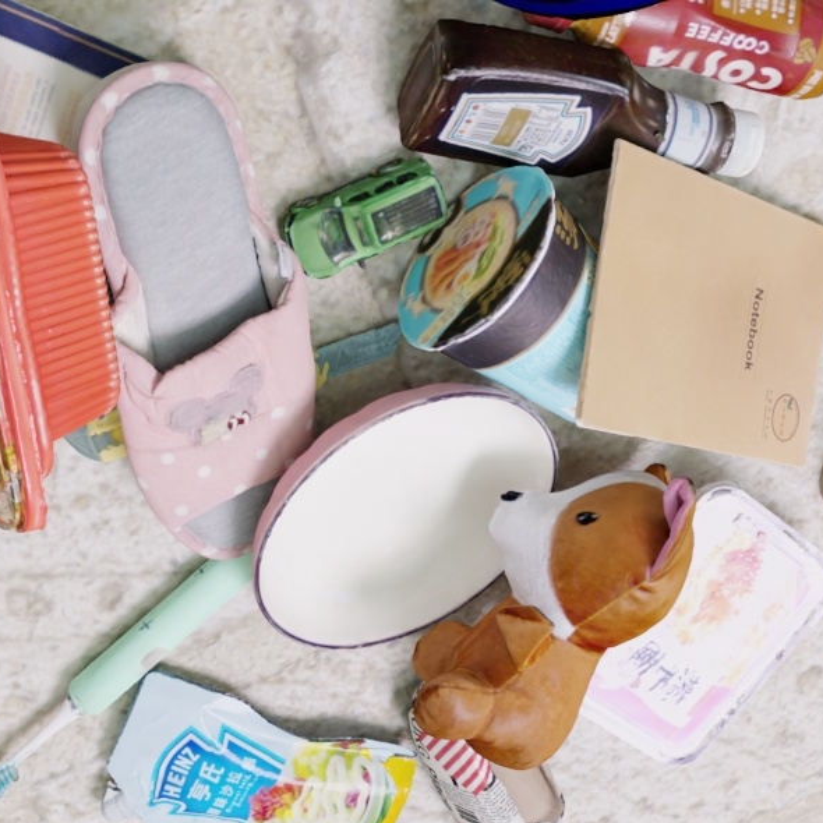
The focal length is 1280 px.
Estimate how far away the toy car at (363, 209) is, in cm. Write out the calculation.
Opposite edges: (292, 249), (440, 182)
Real size ~ 8.7 cm
Apparent size = sqrt((440 - 292)**2 + (249 - 182)**2) = 162 px
Distance from the camera = focal length * real size / apparent size = 1280 * 8.7 / 162 = 68.7 cm
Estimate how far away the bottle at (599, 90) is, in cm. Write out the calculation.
Opposite edges: (401, 81), (763, 141)
Real size ~ 19.4 cm
Apparent size = sqrt((763 - 401)**2 + (141 - 81)**2) = 367 px
Distance from the camera = focal length * real size / apparent size = 1280 * 19.4 / 367 = 67.7 cm
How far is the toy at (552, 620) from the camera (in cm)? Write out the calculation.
Opposite edges: (661, 465), (490, 763)
Real size ~ 19.8 cm
Apparent size = sqrt((661 - 490)**2 + (763 - 465)**2) = 344 px
Distance from the camera = focal length * real size / apparent size = 1280 * 19.8 / 344 = 73.7 cm
